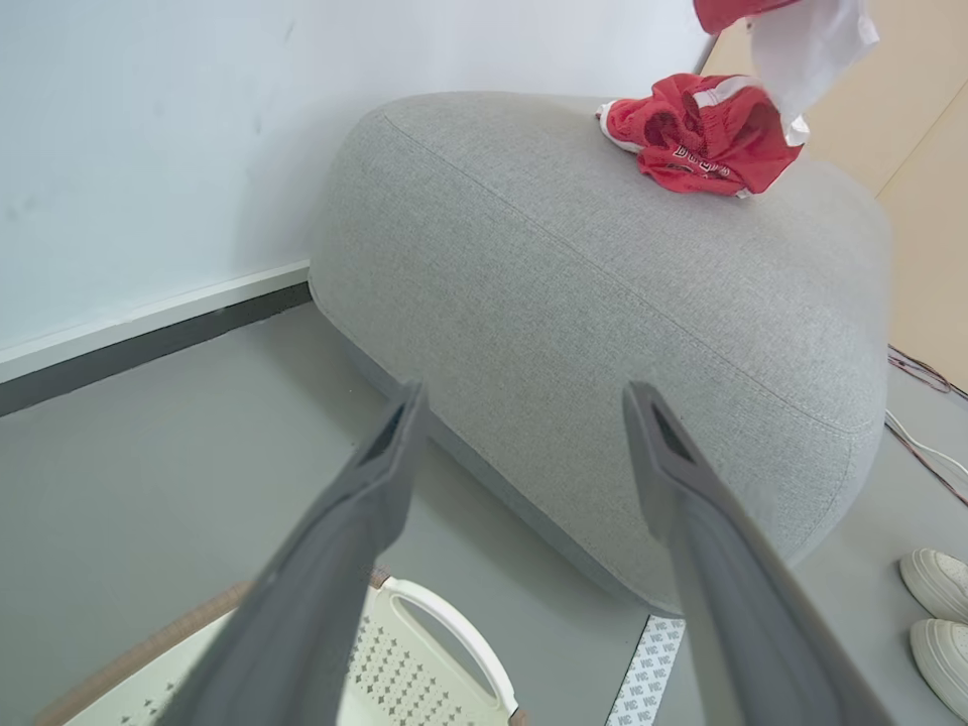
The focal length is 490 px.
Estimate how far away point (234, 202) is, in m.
0.52
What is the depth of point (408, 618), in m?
0.34
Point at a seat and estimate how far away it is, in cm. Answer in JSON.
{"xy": [580, 282], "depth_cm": 38.6}
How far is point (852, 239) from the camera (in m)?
0.58
